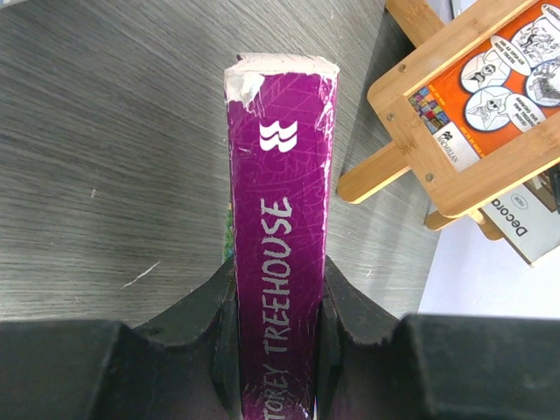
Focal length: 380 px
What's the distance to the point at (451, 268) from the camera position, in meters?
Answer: The depth is 0.760 meters.
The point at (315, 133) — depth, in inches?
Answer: 3.1 inches from the camera.
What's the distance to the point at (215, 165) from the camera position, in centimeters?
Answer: 23.8 centimeters or so.
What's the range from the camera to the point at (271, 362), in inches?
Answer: It's roughly 4.1 inches from the lens.
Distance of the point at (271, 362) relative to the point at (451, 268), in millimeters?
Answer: Roughly 749 millimeters.
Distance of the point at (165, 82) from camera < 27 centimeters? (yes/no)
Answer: Yes
